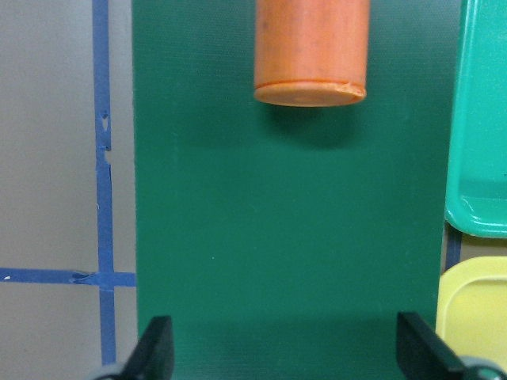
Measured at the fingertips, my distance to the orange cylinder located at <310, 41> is 11.4 centimeters.
